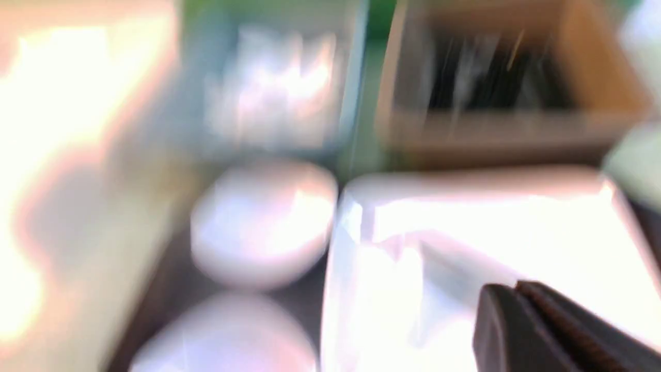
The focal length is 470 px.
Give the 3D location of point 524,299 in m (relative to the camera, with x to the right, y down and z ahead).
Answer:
(0.039, 0.022, 0.099)

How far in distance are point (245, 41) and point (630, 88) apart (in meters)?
0.477

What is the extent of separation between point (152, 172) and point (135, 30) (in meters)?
0.229

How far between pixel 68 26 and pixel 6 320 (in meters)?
0.429

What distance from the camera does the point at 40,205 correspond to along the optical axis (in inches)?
17.43

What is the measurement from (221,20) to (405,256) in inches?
17.29

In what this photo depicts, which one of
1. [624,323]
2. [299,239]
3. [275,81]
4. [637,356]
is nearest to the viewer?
[637,356]

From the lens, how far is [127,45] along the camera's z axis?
0.648 metres

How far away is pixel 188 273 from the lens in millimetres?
432

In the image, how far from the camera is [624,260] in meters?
0.360

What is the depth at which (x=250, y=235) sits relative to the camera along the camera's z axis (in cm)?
45.2

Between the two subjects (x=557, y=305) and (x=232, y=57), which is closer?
(x=557, y=305)

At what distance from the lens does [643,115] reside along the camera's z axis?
0.372 m

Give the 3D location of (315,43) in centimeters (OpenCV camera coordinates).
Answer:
(-3.2, -20.0, 62.1)

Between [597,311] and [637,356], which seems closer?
[637,356]

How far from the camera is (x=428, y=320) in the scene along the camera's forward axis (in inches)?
14.21

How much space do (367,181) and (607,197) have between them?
0.213 metres

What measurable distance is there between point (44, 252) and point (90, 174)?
8.7cm

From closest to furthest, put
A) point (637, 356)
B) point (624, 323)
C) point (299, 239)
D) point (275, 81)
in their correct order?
point (637, 356), point (624, 323), point (299, 239), point (275, 81)

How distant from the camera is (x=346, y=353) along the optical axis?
1.146 ft

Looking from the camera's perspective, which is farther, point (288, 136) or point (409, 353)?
point (288, 136)

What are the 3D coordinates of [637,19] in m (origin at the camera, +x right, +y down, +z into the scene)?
(0.358, -0.211, 0.565)

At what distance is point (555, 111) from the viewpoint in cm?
47.5
